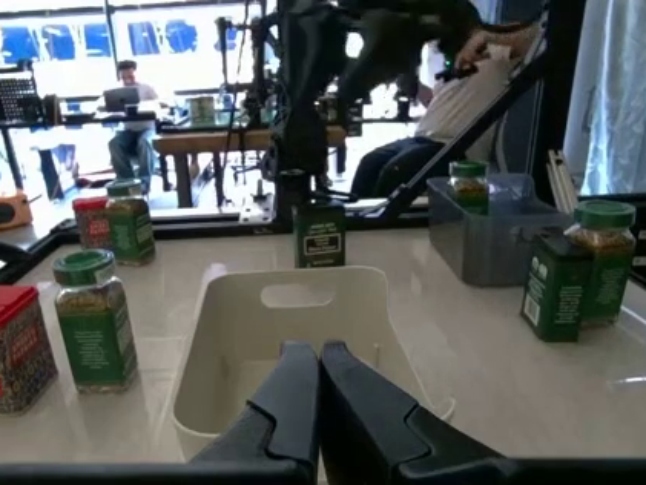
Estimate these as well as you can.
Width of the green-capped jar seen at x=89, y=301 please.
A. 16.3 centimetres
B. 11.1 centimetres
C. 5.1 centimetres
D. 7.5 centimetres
C. 5.1 centimetres

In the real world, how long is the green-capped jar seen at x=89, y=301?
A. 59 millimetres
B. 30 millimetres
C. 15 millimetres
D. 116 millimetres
D. 116 millimetres

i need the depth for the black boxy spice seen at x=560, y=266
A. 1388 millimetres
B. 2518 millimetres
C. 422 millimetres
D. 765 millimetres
C. 422 millimetres

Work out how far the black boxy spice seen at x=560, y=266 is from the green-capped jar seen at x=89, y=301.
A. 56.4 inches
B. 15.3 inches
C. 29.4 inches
B. 15.3 inches

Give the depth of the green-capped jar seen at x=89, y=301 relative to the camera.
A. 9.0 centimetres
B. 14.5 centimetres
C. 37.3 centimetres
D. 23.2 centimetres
C. 37.3 centimetres

